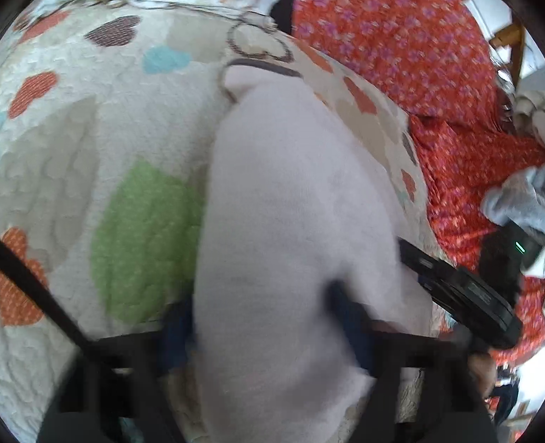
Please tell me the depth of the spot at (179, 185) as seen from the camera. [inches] Approx. 5.0 inches.
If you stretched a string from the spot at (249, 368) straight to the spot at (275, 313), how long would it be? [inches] Approx. 1.1 inches.
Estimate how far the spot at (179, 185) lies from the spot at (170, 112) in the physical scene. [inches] Approx. 2.5 inches.
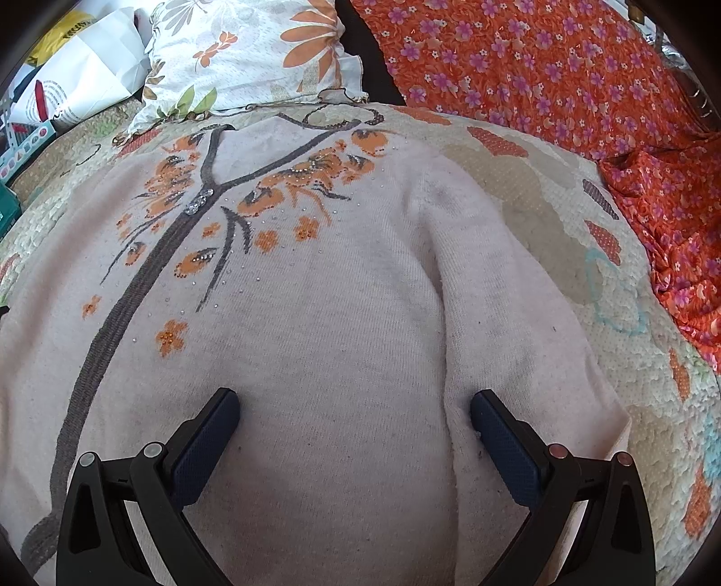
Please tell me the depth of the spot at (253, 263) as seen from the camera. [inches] Approx. 5.5 inches.
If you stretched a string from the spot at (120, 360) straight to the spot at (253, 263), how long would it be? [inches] Approx. 3.6 inches.
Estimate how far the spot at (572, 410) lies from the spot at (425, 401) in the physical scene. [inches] Approx. 3.0 inches.
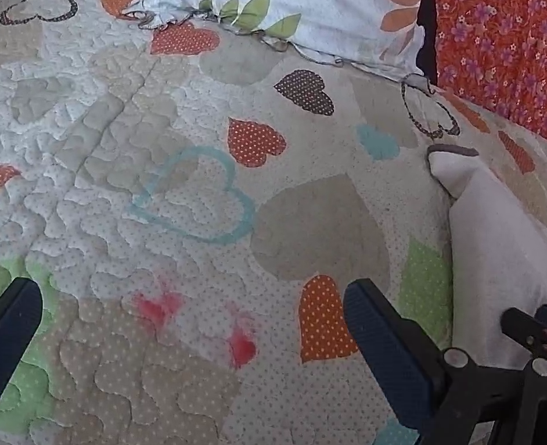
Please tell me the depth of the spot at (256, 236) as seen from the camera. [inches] Approx. 10.1 inches.
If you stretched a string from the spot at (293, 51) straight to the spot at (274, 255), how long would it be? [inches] Approx. 12.1 inches.
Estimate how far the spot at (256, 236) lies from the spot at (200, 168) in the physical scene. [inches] Approx. 2.9 inches.
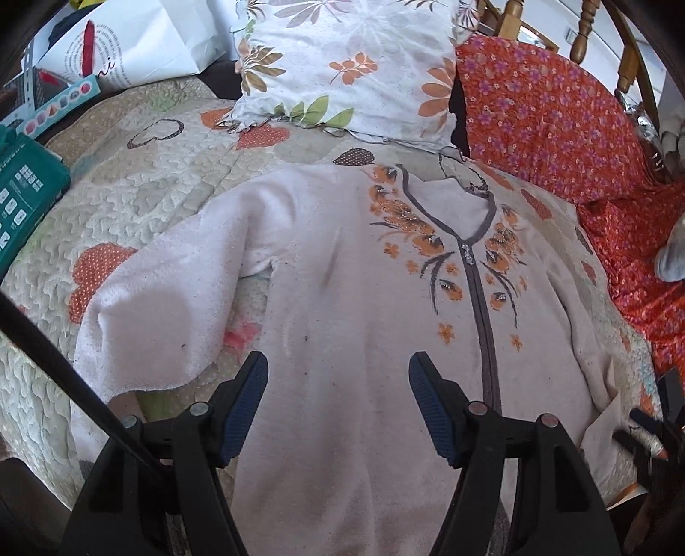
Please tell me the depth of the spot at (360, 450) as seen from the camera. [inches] Approx. 5.9 inches.
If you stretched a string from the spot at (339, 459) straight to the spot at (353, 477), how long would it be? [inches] Approx. 0.6 inches.
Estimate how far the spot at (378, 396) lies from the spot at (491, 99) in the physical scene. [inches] Approx. 24.1 inches.
